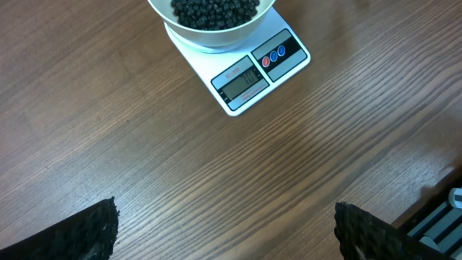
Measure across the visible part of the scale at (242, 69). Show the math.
True size ≈ 15.2 cm
Edges: (197, 74), (278, 13)
Size in pixels = sqrt((278 - 197)^2 + (74 - 13)^2) = 101 px
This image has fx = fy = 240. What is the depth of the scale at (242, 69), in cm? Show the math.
Distance from the camera = focal length * true size / size in pixels = 240 * 15.2 / 101 = 36.1 cm
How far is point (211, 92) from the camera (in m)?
0.329
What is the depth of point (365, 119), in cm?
34.4
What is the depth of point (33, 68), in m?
0.352
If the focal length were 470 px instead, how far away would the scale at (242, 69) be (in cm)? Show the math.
Distance from the camera = focal length * true size / size in pixels = 470 * 15.2 / 101 = 70.7 cm
